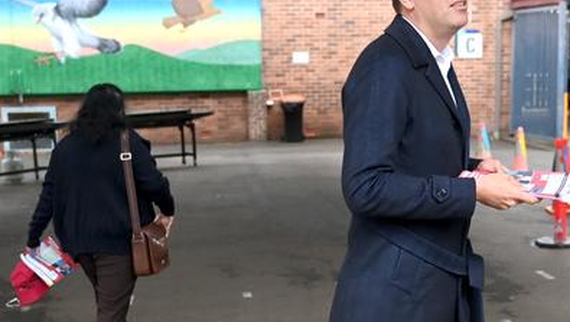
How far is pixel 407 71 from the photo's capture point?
2659 millimetres

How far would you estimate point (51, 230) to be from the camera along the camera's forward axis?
34.5 ft

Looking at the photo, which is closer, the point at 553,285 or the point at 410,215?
the point at 410,215

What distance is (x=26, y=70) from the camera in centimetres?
1879

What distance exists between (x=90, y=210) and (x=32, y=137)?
9890 millimetres

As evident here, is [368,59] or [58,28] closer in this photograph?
[368,59]

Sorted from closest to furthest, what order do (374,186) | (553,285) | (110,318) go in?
(374,186)
(110,318)
(553,285)

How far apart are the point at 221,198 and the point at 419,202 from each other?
31.9 ft

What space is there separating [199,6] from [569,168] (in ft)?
36.3

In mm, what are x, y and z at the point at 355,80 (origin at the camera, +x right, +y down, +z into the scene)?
(209, -238, 2697)

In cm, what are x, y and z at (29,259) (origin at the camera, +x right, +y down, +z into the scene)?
(-143, 55, 522)

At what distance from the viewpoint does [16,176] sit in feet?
48.4

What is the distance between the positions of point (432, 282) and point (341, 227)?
23.9 feet

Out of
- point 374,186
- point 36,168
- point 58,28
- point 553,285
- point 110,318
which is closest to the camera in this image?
point 374,186

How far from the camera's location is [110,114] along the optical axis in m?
4.94

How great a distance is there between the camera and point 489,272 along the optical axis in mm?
7766

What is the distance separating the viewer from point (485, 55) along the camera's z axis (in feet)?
64.7

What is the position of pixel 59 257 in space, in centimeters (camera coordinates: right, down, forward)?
(-125, 54, 517)

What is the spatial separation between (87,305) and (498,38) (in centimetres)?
1424

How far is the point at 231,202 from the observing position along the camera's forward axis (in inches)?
465

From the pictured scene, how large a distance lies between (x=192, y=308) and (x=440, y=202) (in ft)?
15.2

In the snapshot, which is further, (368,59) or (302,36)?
(302,36)

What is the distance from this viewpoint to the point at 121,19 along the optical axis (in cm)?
1895
